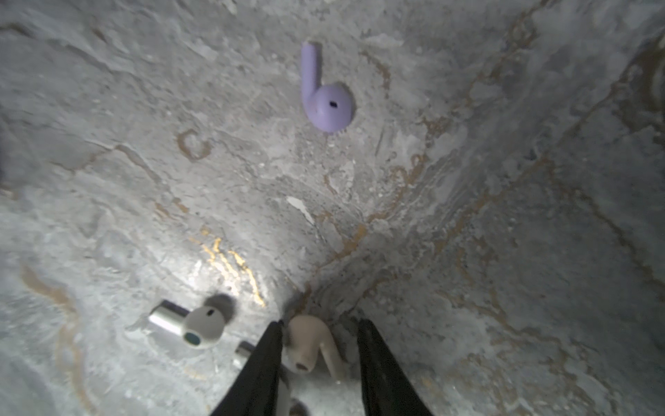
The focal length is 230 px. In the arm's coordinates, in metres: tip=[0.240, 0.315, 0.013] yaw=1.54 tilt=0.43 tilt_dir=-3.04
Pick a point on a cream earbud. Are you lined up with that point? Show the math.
Cream earbud: pixel (310, 337)
Spot straight below the gripper: (317, 333)
Offset right in the image ≈ -0.003 m
Offset up in the image ≈ -0.001 m
Image right, in the arm's axes = (cos(yaw), sin(yaw)) = (cos(1.54), sin(1.54)) = (0.031, 1.000)
Image up, in the arm's axes = (-sin(yaw), cos(yaw)) = (-1.000, 0.031)
Move = offset right × image right + offset up × image up = -0.003 × (0.031, 1.000) + (-0.001) × (-1.000, 0.031) = (0.001, -0.003) m
Goal = tip + move = (0.240, 0.315) + (0.001, -0.003) = (0.241, 0.312) m
Distance to move = √(0.001² + (-0.003)²) = 0.003 m
Lined up (within 0.02 m)? 0.003 < 0.02, so yes
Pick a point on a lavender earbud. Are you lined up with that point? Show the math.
Lavender earbud: pixel (326, 101)
Spot straight below the gripper: (317, 333)
Offset right in the image ≈ 0.004 m
Offset up in the image ≈ 0.084 m
Image right, in the arm's axes = (cos(yaw), sin(yaw)) = (cos(1.54), sin(1.54)) = (0.031, 1.000)
Image up, in the arm's axes = (-sin(yaw), cos(yaw)) = (-1.000, 0.031)
Move = offset right × image right + offset up × image up = 0.004 × (0.031, 1.000) + 0.084 × (-1.000, 0.031) = (-0.084, 0.007) m
Goal = tip + move = (0.240, 0.315) + (-0.084, 0.007) = (0.156, 0.322) m
Distance to move = √((-0.084)² + 0.007²) = 0.084 m
Lined up (within 0.02 m)? 0.084 ≥ 0.02, so no
